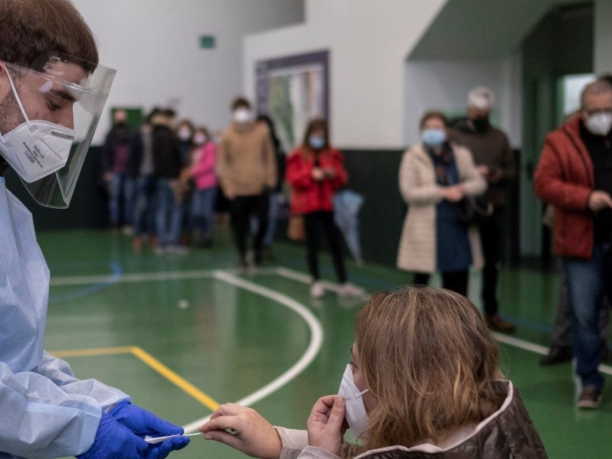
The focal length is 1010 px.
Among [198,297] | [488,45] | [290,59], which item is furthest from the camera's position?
[290,59]

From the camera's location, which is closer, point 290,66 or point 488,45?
point 488,45

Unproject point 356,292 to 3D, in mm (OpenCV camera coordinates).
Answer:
(459, 569, 9153)

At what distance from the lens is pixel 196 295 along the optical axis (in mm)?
9265

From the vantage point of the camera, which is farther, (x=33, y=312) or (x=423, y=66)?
(x=423, y=66)

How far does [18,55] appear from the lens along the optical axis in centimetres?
179

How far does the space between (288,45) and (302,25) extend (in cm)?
44

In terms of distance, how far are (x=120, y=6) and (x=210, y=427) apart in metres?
14.3

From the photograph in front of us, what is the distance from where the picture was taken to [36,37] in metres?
1.78

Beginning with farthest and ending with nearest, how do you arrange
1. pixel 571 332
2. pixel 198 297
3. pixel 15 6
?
pixel 198 297
pixel 571 332
pixel 15 6

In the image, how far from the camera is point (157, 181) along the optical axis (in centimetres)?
1254

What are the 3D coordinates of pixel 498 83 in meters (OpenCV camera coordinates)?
(2.12, -1.60, 11.24)

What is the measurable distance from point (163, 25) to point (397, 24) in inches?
245

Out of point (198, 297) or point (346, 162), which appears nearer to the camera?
point (198, 297)

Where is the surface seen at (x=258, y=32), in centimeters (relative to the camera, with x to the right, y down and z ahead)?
(-80, -331, 1701)

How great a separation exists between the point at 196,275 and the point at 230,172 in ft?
3.78

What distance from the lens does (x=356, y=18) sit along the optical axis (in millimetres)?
11850

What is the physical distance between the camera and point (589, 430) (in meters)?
5.20

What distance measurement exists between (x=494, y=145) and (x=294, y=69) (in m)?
5.90

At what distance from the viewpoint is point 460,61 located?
436 inches

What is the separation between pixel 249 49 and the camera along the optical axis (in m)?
14.8

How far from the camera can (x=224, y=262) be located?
11.6 metres

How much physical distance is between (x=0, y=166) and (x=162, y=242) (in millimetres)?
10668
